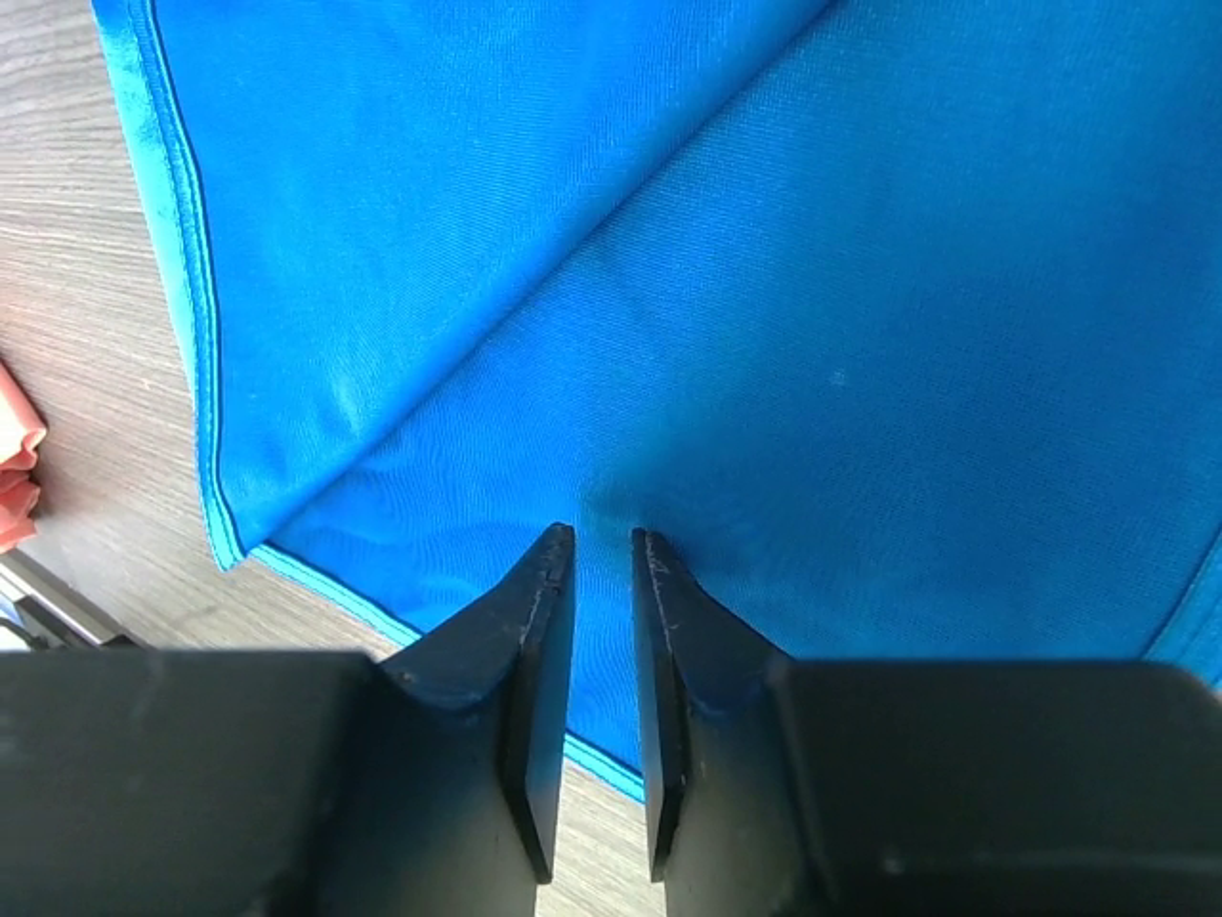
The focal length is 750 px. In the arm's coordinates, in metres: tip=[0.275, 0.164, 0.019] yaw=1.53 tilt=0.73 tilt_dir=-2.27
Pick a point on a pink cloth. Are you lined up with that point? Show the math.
Pink cloth: at (23, 428)
Going straight down, the gripper lands at: (614, 537)
Offset right in the picture ≈ -0.333 m
Offset up in the picture ≈ -0.061 m, ignoring height (the point only appears above the landing spot because of the viewpoint)
Picture right, in the arm's axes = (cos(yaw), sin(yaw)) = (cos(1.53), sin(1.53)) = (0.041, 0.999)
Picture up, in the arm's axes = (-sin(yaw), cos(yaw)) = (-0.999, 0.041)
Move = offset right × picture right + offset up × picture up = -0.333 × (0.041, 0.999) + (-0.061) × (-0.999, 0.041) = (0.047, -0.335) m
Goal = tip + move = (0.275, 0.164) + (0.047, -0.335) = (0.322, -0.171) m
Distance to move = √(0.047² + (-0.335)²) = 0.338 m
Lined up (within 0.02 m)? 0.338 ≥ 0.02, so no
